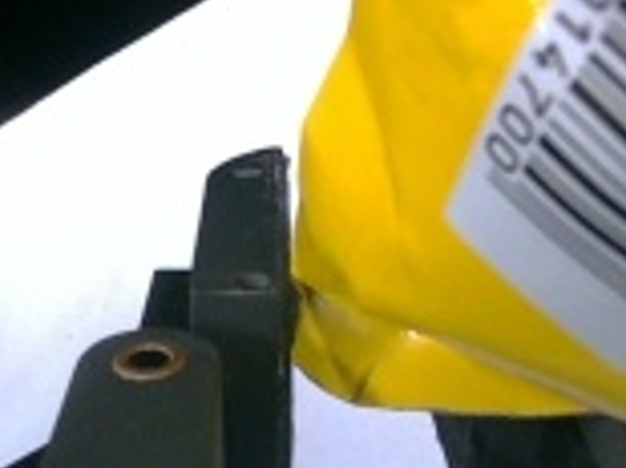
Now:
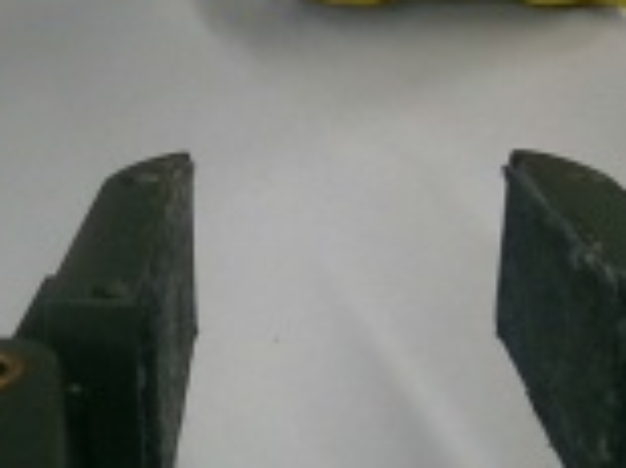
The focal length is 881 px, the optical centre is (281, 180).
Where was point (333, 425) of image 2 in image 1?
out of view
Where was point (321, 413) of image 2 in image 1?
out of view
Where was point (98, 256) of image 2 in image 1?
on the gripper
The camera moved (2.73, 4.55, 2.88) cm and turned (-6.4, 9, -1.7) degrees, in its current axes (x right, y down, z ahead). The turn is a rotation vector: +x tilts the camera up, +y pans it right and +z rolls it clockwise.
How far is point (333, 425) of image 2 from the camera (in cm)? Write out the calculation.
Same point in image 1: out of view, so can't triangulate
Depth ≈ 16.1 cm
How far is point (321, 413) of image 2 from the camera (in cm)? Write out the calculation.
Same point in image 1: out of view, so can't triangulate
Depth ≈ 16.3 cm
